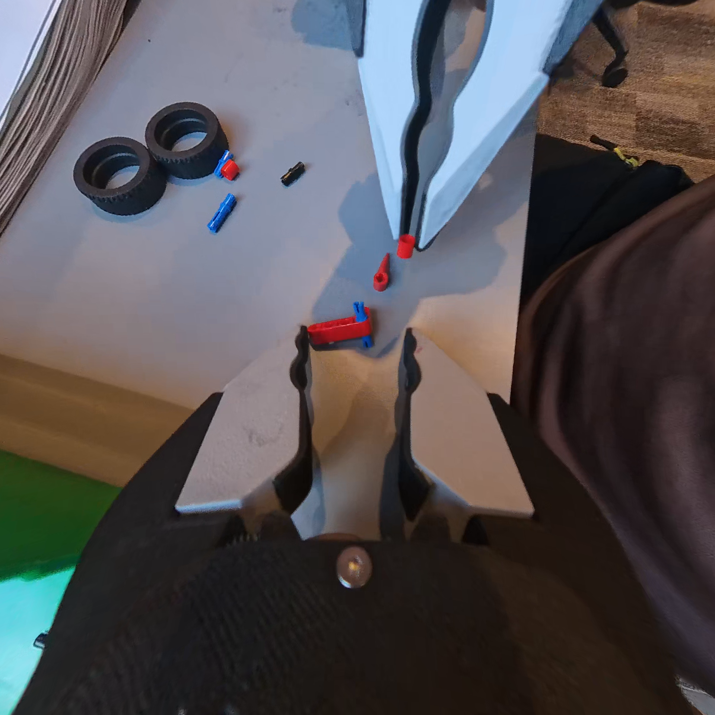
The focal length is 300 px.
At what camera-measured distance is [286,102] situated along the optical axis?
0.193 m

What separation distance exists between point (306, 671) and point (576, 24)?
152mm

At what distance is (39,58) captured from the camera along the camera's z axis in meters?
0.174

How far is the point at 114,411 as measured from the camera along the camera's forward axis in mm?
147

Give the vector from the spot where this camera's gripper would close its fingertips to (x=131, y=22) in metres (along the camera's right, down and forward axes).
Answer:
(-0.160, -0.222, 0.060)

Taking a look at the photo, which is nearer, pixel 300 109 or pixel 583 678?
pixel 583 678

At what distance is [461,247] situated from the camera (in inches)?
6.55

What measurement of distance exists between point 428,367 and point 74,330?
7.20 inches

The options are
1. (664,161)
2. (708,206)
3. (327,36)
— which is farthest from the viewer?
(664,161)

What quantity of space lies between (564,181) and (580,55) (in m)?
1.393

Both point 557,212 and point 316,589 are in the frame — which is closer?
point 316,589

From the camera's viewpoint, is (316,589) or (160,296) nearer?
(316,589)

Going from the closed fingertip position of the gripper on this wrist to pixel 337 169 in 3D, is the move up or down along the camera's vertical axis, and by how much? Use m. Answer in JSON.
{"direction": "up", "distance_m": 0.098}

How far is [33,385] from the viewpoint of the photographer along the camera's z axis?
15.1 centimetres

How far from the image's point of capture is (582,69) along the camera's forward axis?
1077mm

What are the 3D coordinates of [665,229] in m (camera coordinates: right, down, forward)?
(0.178, -0.074, 0.173)

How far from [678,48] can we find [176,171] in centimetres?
187.4

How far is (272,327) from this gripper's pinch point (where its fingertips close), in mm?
45

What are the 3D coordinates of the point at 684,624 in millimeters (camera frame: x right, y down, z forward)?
(151, 123, 138)

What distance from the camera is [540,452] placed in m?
0.074

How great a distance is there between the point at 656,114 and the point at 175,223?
1599 millimetres

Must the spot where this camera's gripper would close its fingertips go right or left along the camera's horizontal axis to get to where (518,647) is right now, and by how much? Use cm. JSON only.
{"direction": "right", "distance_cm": 2.3}

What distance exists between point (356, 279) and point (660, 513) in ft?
0.587

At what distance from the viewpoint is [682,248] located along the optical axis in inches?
6.13

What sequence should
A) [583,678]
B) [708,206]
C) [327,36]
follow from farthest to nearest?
[327,36], [708,206], [583,678]

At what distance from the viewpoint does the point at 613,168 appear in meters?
0.270

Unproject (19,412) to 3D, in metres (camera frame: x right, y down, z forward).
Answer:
(-0.166, 0.027, 0.148)
